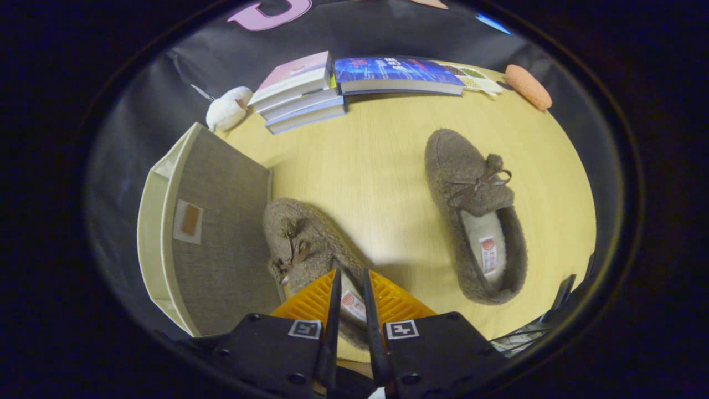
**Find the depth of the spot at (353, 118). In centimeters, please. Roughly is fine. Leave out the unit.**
30

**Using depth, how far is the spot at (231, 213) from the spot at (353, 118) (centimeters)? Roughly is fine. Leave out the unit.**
27

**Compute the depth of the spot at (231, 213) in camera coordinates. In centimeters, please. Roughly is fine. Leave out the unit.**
18

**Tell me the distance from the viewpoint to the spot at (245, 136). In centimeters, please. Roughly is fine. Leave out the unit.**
36

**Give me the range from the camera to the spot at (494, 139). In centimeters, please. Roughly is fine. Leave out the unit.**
24

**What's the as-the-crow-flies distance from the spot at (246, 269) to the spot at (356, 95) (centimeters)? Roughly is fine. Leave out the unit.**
41

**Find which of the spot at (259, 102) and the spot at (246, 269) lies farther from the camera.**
spot at (259, 102)

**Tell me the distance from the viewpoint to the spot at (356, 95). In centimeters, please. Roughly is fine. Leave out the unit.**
32

